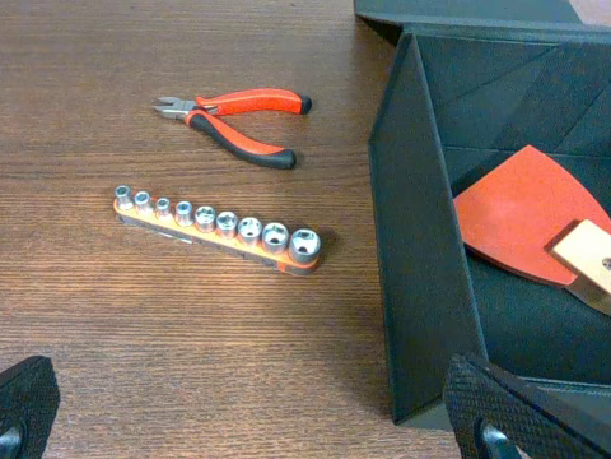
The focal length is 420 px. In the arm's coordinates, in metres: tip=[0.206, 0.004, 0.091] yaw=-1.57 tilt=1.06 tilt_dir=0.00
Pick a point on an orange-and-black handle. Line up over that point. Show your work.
Orange-and-black handle: at (266, 154)
Going straight down, the gripper lands at: (249, 441)
Offset right in the picture: about 0.008 m
Offset up in the picture: about 0.162 m
Picture right, in the arm's axes = (cos(yaw), sin(yaw)) = (cos(-1.57), sin(-1.57)) = (0.001, -1.000)
Picture up, in the arm's axes = (-sin(yaw), cos(yaw)) = (1.000, 0.001)
Move = offset right * picture right + offset up * picture up = 0.008 * (0.001, -1.000) + 0.162 * (1.000, 0.001) = (0.162, -0.008) m
Target = tip + move = (0.206, 0.004) + (0.162, -0.008) = (0.368, -0.004) m
Distance to move = sqrt(0.162^2 + (-0.008)^2) = 0.162 m
Lined up to begin with (within 0.02 m)? 0.162 >= 0.02, so no
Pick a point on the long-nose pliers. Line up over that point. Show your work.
Long-nose pliers: at (197, 112)
Going straight down, the gripper lands at: (249, 441)
Offset right in the picture: about -0.039 m
Offset up in the picture: about 0.201 m
Picture right, in the arm's axes = (cos(yaw), sin(yaw)) = (cos(-1.57), sin(-1.57)) = (0.001, -1.000)
Picture up, in the arm's axes = (-sin(yaw), cos(yaw)) = (1.000, 0.001)
Move = offset right * picture right + offset up * picture up = -0.039 * (0.001, -1.000) + 0.201 * (1.000, 0.001) = (0.201, 0.039) m
Target = tip + move = (0.206, 0.004) + (0.201, 0.039) = (0.407, 0.043) m
Distance to move = sqrt(0.201^2 + 0.039^2) = 0.205 m
Lined up to begin with (within 0.02 m)? 0.205 >= 0.02, so no
